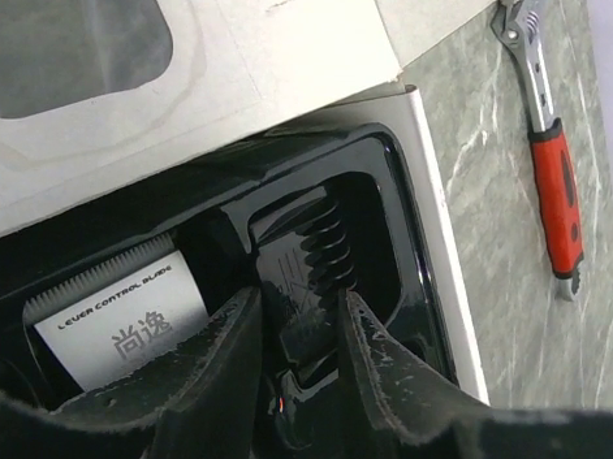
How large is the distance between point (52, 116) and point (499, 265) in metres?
0.292

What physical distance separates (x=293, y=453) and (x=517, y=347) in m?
0.246

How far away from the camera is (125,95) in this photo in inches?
4.36

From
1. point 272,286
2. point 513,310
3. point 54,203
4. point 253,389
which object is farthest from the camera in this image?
point 513,310

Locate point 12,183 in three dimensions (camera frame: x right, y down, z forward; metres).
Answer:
(-0.049, -0.008, 0.095)

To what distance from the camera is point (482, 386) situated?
0.205 metres

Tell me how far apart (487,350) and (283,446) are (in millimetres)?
211

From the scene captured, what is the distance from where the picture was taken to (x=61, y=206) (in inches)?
3.95

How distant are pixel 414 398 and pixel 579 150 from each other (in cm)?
41.1

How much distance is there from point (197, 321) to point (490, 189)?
23.5 cm

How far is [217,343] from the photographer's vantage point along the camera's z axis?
10.1 cm

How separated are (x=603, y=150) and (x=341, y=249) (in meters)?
0.391

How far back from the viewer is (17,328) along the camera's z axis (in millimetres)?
104

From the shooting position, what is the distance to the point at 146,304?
13.5 centimetres

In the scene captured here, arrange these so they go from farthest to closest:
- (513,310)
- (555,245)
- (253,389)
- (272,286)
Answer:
(555,245) > (513,310) > (272,286) > (253,389)

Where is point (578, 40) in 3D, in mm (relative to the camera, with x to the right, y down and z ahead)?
(208, -144, 422)

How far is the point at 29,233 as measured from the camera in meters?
0.112

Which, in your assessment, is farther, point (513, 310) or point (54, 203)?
point (513, 310)

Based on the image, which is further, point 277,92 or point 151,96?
point 277,92

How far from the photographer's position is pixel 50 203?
99 mm

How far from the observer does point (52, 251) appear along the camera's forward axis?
11.0cm

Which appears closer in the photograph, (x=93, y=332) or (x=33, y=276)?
(x=33, y=276)

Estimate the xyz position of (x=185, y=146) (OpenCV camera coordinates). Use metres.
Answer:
(-0.025, -0.017, 0.118)
